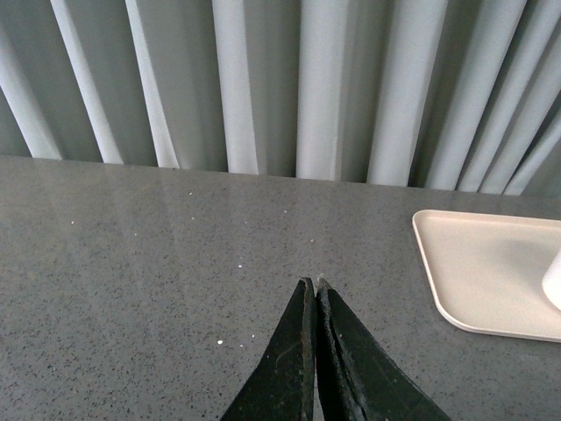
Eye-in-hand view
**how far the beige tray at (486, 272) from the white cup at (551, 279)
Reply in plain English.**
~65 millimetres

